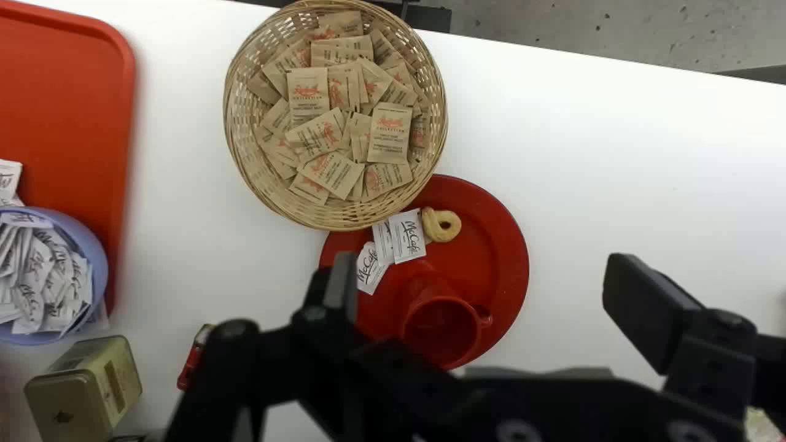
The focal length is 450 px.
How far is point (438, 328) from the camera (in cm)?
53.2
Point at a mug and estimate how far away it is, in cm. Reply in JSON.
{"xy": [442, 325], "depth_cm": 53.0}
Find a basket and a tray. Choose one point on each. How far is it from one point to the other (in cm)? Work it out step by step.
Basket: at (242, 156), depth ≈ 42.6 cm
Tray: at (67, 91), depth ≈ 46.6 cm
Difference in the image plane ≈ 20.7 cm
Depth difference = 46.6 - 42.6 = 4.0 cm
Straight-line distance = sqrt(difference in the image plane^2 + depth difference^2) = sqrt(20.7^2 + 4.0^2) = 21.1 cm
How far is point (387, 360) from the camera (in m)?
0.09
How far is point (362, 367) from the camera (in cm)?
9.0
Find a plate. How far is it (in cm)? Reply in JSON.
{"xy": [500, 245], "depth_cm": 52.9}
